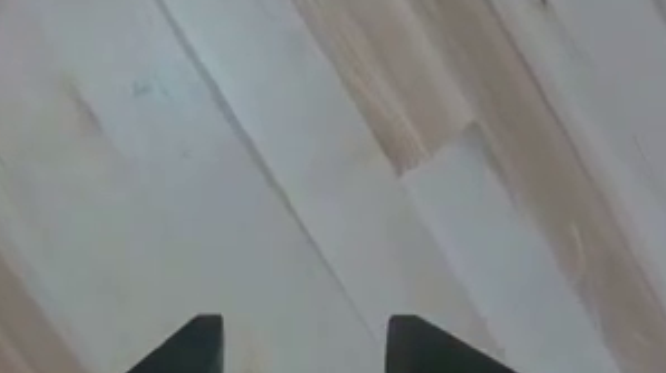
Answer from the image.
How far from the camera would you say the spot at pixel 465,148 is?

Close to 305 millimetres.

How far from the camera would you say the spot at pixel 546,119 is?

Close to 323 millimetres.

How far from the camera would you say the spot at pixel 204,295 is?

Close to 255 millimetres.

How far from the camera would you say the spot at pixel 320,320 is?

Close to 272 millimetres.

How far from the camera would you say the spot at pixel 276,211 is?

Close to 269 millimetres.

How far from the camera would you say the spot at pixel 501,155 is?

Close to 312 millimetres.

